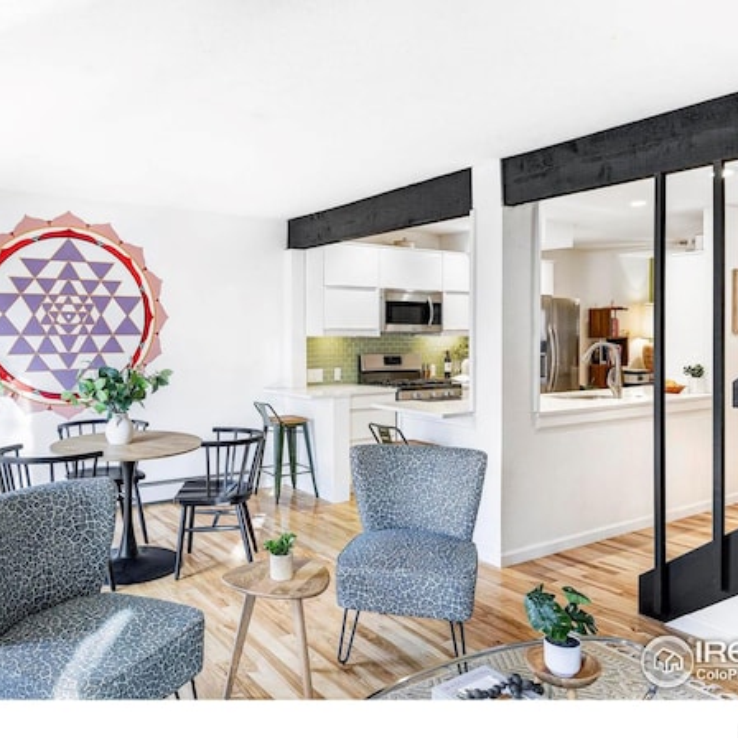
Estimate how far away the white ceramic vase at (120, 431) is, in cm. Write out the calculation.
Edge pixels: (119, 413), (119, 445)
Real size ≈ 19.5 cm
Size in the image = 445 − 413 = 32 px
Focal length ≈ 670 px
Depth = focal length × real size ÷ size in the image = 670 × 19.5 ÷ 32 = 408.3 cm
